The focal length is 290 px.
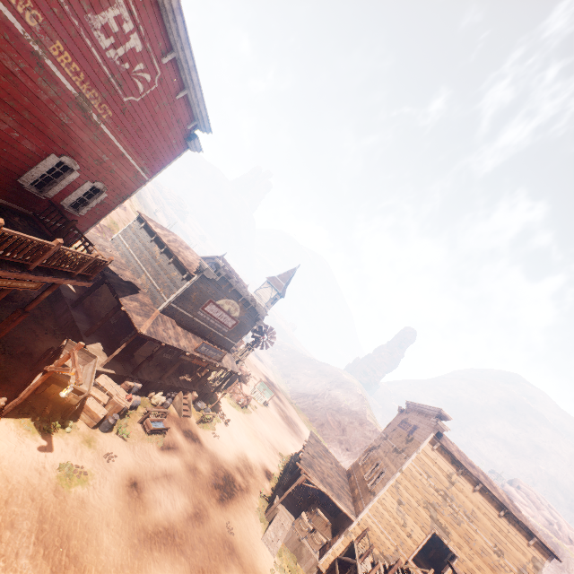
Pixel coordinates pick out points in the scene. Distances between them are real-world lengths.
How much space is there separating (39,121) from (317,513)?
22.9 meters

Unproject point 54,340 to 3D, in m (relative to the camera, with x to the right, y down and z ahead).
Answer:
(-11.90, 2.73, 14.67)

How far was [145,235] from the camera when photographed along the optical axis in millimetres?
19984

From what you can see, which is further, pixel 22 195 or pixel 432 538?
pixel 432 538

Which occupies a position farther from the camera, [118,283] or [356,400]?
[356,400]

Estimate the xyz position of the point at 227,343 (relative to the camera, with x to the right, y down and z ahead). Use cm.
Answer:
(-511, 480, 2458)

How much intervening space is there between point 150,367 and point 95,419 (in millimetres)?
6325

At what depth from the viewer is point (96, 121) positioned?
31.1ft

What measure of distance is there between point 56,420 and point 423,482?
64.2 feet

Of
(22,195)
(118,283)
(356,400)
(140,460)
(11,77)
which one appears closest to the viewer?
(11,77)

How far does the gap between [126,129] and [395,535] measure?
81.1ft

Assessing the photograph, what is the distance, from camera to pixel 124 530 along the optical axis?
32.7ft

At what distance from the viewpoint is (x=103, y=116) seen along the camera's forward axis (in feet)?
31.3

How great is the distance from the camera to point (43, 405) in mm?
11102

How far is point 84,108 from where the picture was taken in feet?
29.0

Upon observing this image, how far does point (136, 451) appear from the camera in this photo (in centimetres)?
1338

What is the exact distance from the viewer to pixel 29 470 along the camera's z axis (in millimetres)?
8984

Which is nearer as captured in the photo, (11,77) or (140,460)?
(11,77)

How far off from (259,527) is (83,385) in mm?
13101

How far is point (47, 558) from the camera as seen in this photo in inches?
303

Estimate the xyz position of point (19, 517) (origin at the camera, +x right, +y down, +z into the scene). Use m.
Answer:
(-7.33, 6.32, 7.86)

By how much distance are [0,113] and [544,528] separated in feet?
317

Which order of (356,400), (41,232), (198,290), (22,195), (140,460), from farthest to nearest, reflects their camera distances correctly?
(356,400) → (198,290) → (140,460) → (41,232) → (22,195)
